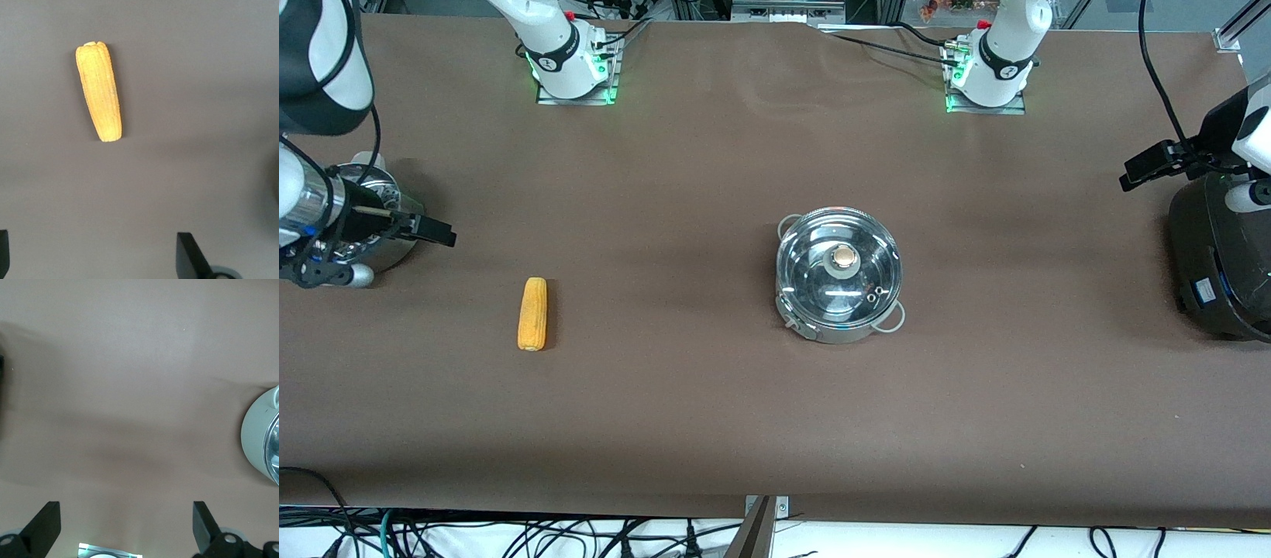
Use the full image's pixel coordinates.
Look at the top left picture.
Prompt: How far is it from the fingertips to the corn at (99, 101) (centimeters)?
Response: 28.8 cm

